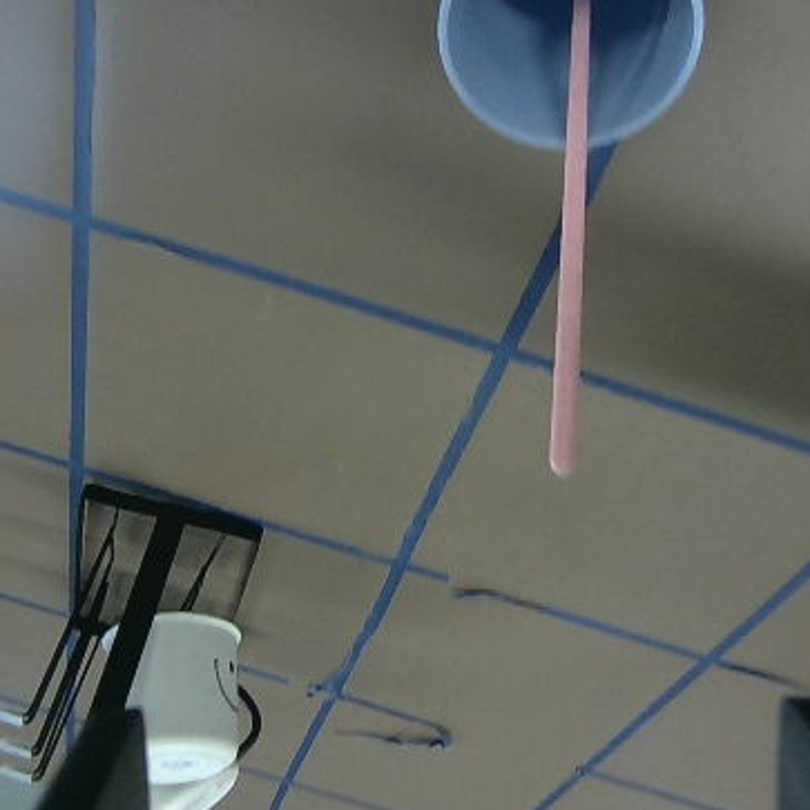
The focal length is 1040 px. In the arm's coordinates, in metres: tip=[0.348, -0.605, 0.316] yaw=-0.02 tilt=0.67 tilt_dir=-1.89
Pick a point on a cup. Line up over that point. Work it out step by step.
Cup: at (574, 7)
Going straight down, the gripper lands at: (583, 21)
Offset right in the image ≈ -0.003 m
Offset up in the image ≈ 0.001 m
Image right, in the arm's axes = (cos(yaw), sin(yaw)) = (cos(-0.02), sin(-0.02)) = (1.000, -0.020)
Image up, in the arm's axes = (-sin(yaw), cos(yaw)) = (0.020, 1.000)
Move = offset right × image right + offset up × image up = -0.003 × (1.000, -0.020) + 0.001 × (0.020, 1.000) = (-0.003, 0.001) m
New position = tip + move = (0.348, -0.605) + (-0.003, 0.001) = (0.345, -0.604) m
Length of the move = √((-0.003)² + 0.001²) = 0.003 m
Lined up already (within 0.02 m)? 0.003 < 0.02, so yes
